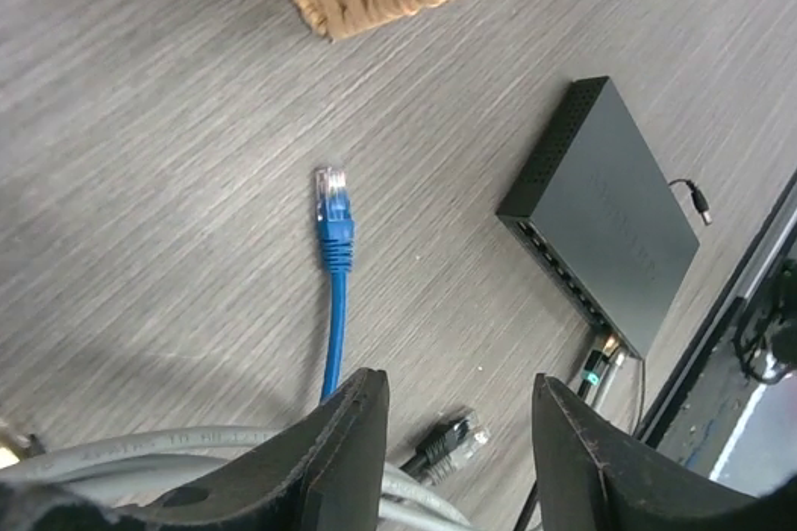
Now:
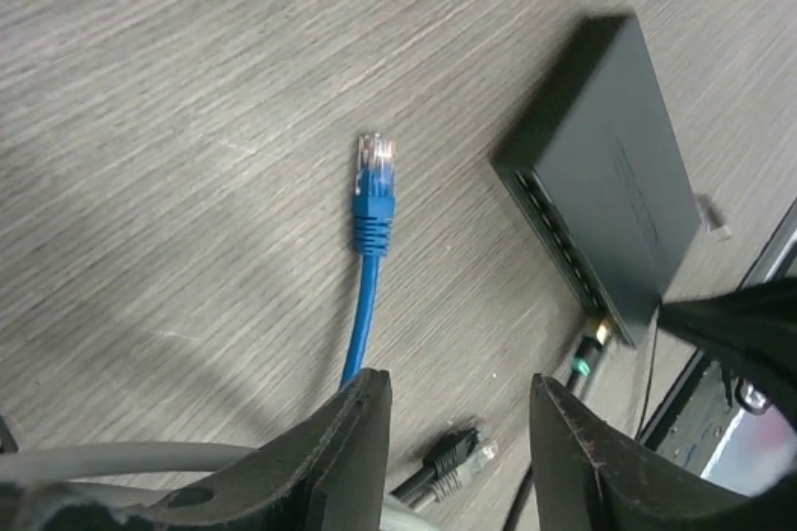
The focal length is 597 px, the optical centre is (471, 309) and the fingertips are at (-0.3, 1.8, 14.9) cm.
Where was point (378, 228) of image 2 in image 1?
[340, 248]
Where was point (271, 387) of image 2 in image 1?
[268, 391]
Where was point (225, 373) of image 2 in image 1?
[224, 384]
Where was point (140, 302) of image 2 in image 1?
[143, 332]
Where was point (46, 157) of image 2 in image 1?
[55, 224]
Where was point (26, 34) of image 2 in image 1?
[31, 132]
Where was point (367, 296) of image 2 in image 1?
[338, 309]
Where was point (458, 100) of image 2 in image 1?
[410, 127]
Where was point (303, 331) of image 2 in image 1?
[289, 343]
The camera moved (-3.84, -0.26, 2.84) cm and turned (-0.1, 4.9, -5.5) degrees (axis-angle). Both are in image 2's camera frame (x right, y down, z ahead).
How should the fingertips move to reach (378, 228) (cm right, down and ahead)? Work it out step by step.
Same point in image 1: (340, 248)
Lens distortion: small
With the camera's turn undone = (340, 248) rotated by (0.1, -4.9, 5.5) degrees = (292, 231)
Parallax in x = 292 - 378 = -86 px
Pixels from centre = 292 - 471 = -179 px
Depth = (focal length · move right - pixels from centre · move ahead) / parallax = (597 · (-3.84) - (-179) · 2.84) / (-86) = (-2292.48 - (-508.36)) / (-86) = -1784.12 / (-86) = 20.7 cm
Right of the camera = (x - centre x) · depth / focal length = (378 - 471) · 20.7 / 597 = -3.2 cm
Down from the camera = (y - centre y) · depth / focal length = (228 - 309) · 20.7 / 597 = -2.8 cm
From the fingertips = (right, down, depth) - fingertips = (-3.2, -2.8, 20.7) - (-0.3, 1.8, 14.9) = (-2.9, -4.6, 5.8) cm
Between the fingers? no
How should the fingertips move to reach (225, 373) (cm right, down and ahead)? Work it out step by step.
Same point in image 1: (224, 384)
Lens distortion: small
With the camera's turn undone = (224, 384) rotated by (0.1, -4.9, 5.5) degrees = (156, 358)
Parallax in x = 156 - 225 = -69 px
Pixels from centre = 156 - 471 = -315 px
Depth = (focal length · move right - pixels from centre · move ahead) / parallax = (597 · (-3.84) - (-315) · 2.84) / (-69) = (-2292.48 - (-894.6)) / (-69) = -1397.88 / (-69) = 20.3 cm
Right of the camera = (x - centre x) · depth / focal length = (225 - 471) · 20.3 / 597 = -8.4 cm
Down from the camera = (y - centre y) · depth / focal length = (373 - 309) · 20.3 / 597 = 2.2 cm
From the fingertips = (right, down, depth) - fingertips = (-8.4, 2.2, 20.3) - (-0.3, 1.8, 14.9) = (-8.1, 0.4, 5.4) cm
Between the fingers? no
